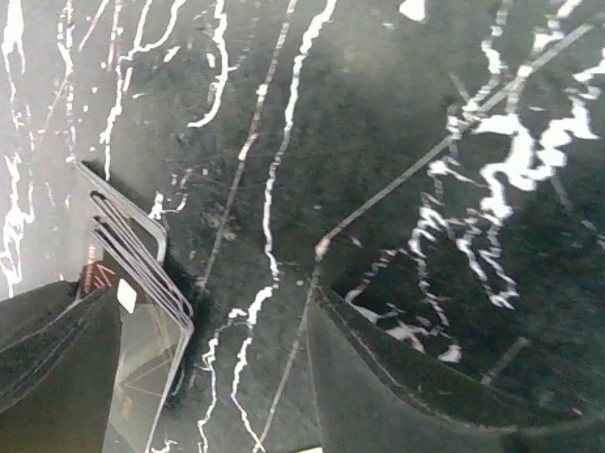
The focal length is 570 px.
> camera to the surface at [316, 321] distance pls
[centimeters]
13.7
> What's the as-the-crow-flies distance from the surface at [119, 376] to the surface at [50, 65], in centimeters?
13.2
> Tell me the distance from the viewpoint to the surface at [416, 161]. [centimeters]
12.5
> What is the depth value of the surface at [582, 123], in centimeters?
10.4
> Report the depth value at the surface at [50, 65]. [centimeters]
20.2
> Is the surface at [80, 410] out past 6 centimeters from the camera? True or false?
True.
